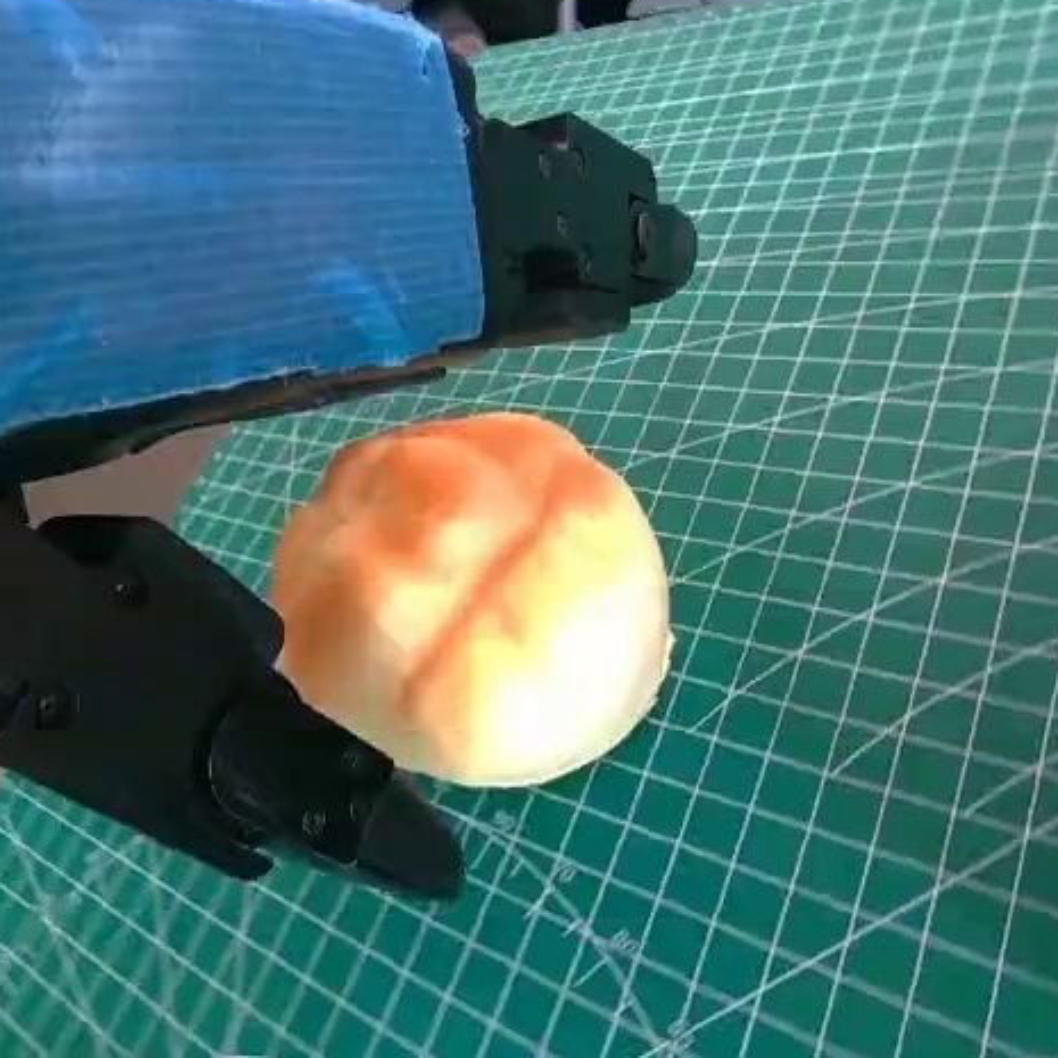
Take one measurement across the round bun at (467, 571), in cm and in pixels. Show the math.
Real size ≈ 6.7 cm
Endpoints: (450, 417), (491, 785)
Size in the image = √((491 - 450)² + (785 - 417)²) = 370 px
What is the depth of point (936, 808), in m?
0.138
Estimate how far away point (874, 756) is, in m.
0.146
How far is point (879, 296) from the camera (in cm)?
19.7
